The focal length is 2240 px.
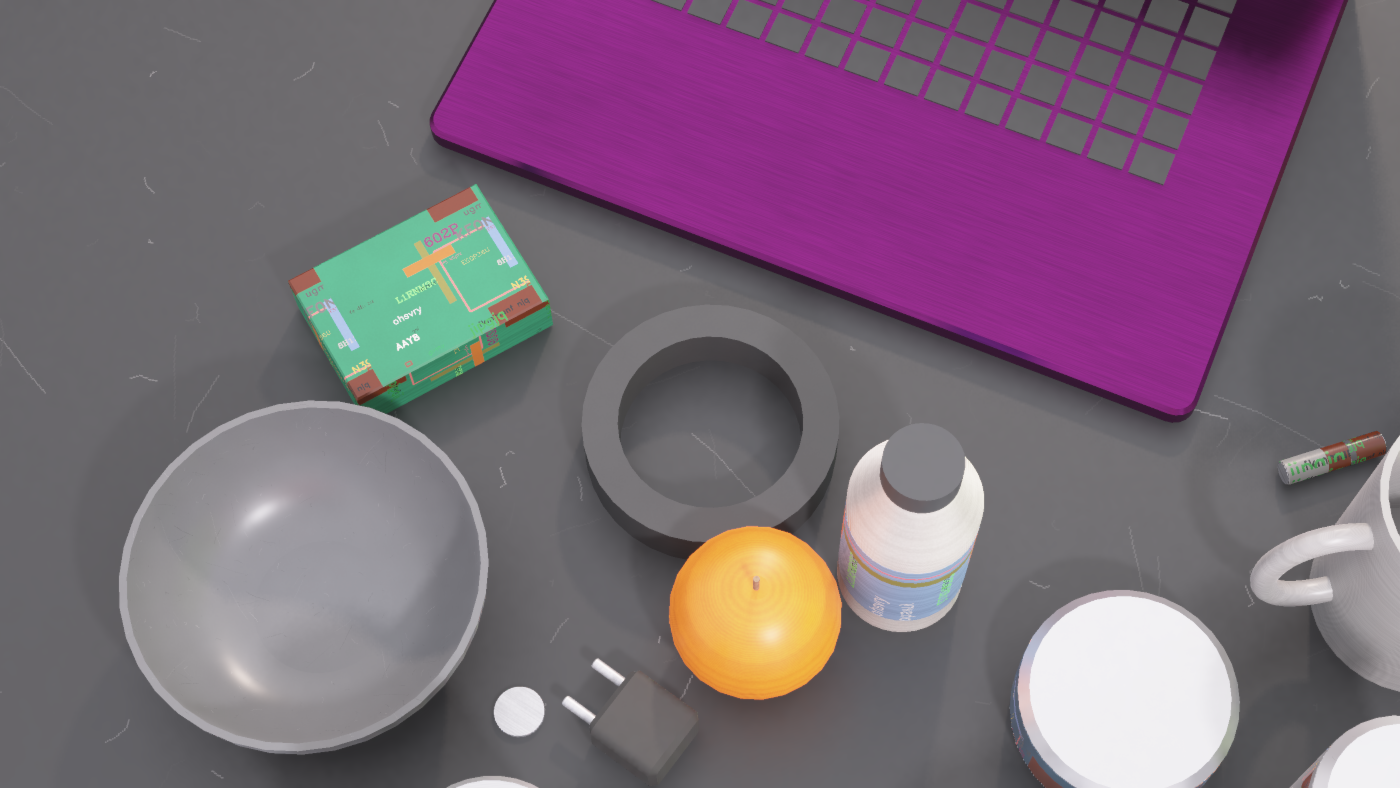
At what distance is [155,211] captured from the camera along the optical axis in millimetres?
984

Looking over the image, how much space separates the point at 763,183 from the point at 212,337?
246 mm

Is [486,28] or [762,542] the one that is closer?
[762,542]

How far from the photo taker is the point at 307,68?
101.2cm

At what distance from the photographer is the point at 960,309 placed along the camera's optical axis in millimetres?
947

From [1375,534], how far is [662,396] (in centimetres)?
29.7

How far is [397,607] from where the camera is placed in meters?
0.905

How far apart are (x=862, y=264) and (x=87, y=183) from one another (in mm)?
344

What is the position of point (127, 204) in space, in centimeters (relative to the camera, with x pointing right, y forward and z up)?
(-25.2, 98.5, 8.3)

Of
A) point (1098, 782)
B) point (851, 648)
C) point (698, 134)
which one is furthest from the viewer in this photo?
point (698, 134)

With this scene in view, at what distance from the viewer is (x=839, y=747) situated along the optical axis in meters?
0.885

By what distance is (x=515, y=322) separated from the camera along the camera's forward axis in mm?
937

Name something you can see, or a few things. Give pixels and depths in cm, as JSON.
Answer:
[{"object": "mug", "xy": [1350, 577], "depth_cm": 85.3}, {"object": "coin", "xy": [519, 711], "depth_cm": 89.0}]

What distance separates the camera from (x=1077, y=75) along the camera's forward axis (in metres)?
0.992

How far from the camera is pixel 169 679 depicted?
0.864 metres

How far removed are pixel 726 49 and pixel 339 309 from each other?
212 mm

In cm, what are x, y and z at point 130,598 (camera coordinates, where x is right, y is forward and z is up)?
(-22.0, 86.5, -7.9)

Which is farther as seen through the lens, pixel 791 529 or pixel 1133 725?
pixel 791 529
